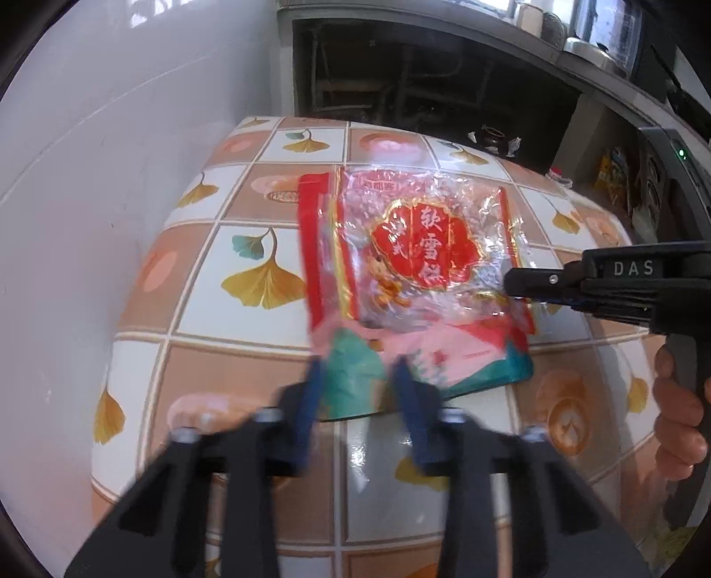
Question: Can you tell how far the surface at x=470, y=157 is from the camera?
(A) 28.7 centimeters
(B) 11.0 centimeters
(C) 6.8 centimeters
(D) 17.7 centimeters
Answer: (A) 28.7 centimeters

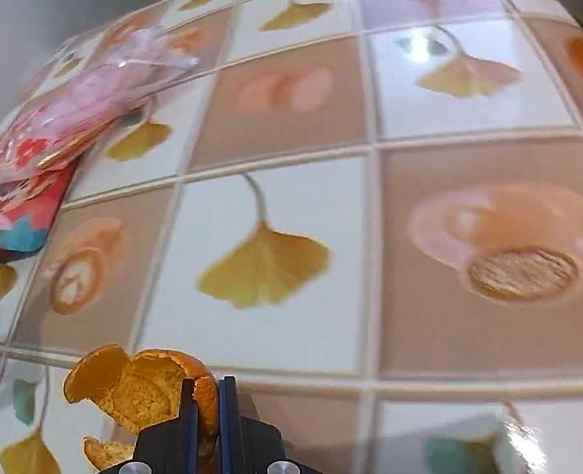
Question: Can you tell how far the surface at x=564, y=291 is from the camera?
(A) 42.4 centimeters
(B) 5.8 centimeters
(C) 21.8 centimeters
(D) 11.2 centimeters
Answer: (D) 11.2 centimeters

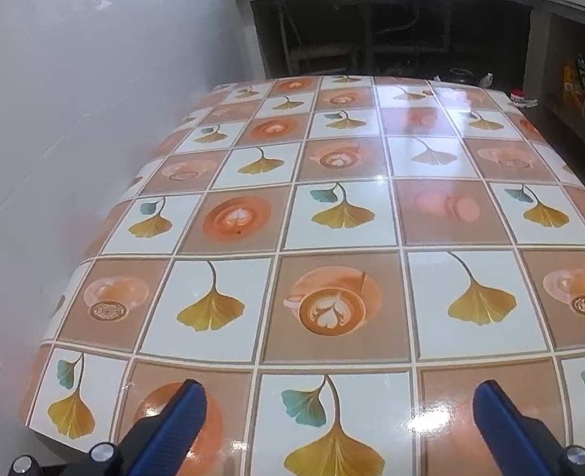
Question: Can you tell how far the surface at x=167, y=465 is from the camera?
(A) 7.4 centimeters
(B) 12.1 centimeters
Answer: (A) 7.4 centimeters

